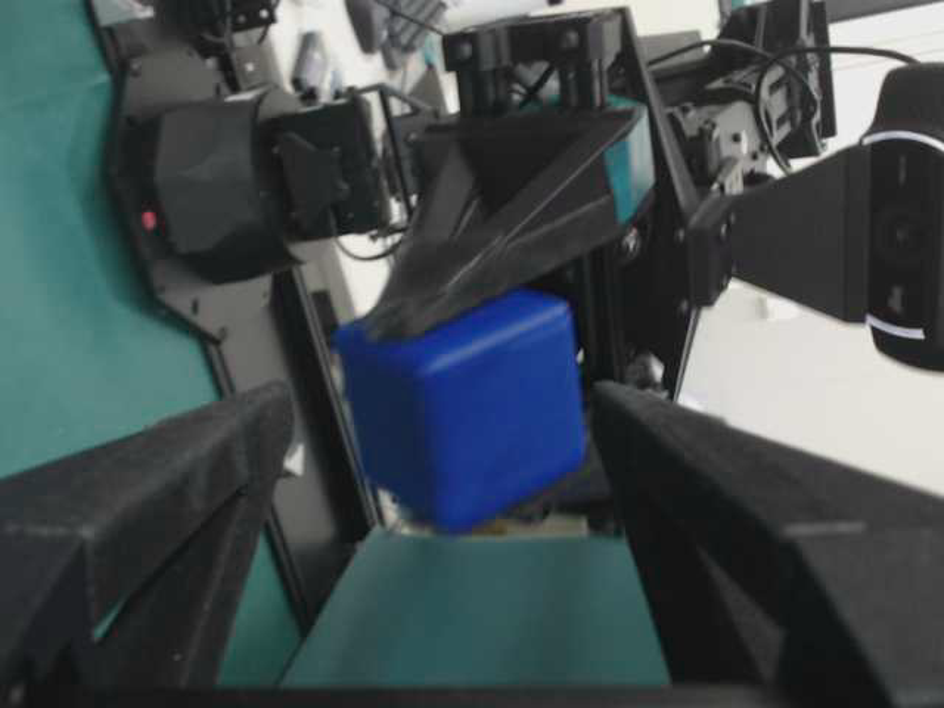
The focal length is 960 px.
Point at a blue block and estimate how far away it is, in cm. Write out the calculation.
Position in the image: (466, 409)
Opposite edges: (359, 437), (578, 393)
Size in the image = sqrt((578 - 359)^2 + (437 - 393)^2) = 223 px
True size: about 5.0 cm
Depth = focal length * true size / size in the image = 960 * 5.0 / 223 = 21.5 cm
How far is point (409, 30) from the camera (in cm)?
118.0
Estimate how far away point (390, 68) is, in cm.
116.9
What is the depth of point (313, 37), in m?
0.95
